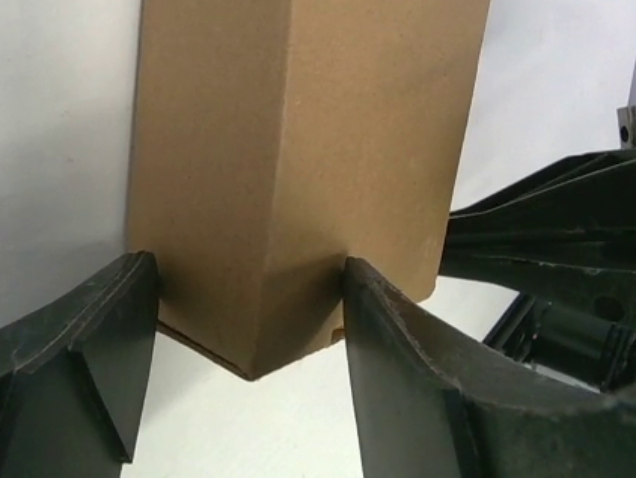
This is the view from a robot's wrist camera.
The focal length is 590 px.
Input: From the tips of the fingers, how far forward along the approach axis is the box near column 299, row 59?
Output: 1.7 cm
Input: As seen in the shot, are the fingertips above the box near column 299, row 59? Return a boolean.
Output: false
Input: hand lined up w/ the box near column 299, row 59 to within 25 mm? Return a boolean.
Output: false
